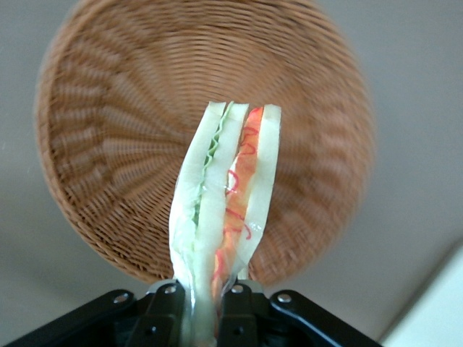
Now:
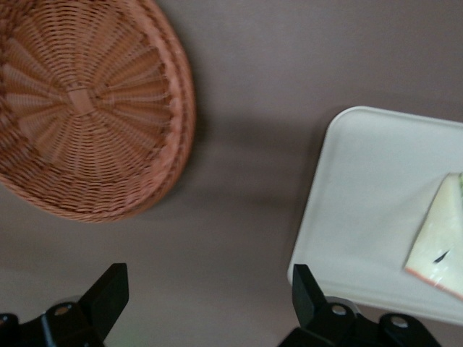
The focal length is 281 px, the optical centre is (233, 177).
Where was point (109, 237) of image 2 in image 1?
hidden
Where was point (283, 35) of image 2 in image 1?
[453, 153]
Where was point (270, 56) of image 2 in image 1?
[429, 169]
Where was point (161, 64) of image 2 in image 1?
[317, 140]
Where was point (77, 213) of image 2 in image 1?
[149, 275]
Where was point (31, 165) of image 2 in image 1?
[103, 197]
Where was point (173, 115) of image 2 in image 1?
[311, 200]
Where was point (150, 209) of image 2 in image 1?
hidden
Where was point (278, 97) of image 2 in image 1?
[417, 211]
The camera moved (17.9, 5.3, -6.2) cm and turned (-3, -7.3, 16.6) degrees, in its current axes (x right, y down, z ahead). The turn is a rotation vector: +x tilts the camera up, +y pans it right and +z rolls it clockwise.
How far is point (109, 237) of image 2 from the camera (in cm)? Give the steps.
Same point in image 1: hidden, so can't triangulate
Estimated depth ≈ 42.7 cm
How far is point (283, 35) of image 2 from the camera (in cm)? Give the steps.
Same point in image 1: (453, 153)
Lens distortion: small
Without the rotation = (453, 153) rotated by (3, 7.3, -16.6) degrees = (499, 59)
Disparity in x = 499 − 283 = 216 px
Pixels from centre = 499 − 233 = 266 px
Depth = (focal length × move right − pixels from centre × move ahead) ÷ disparity = (281 × 17.9 − 266 × (-6.2)) ÷ 216 = (5029.9 − (-1649.2)) ÷ 216 = 6679.1 ÷ 216 = 30.9 cm
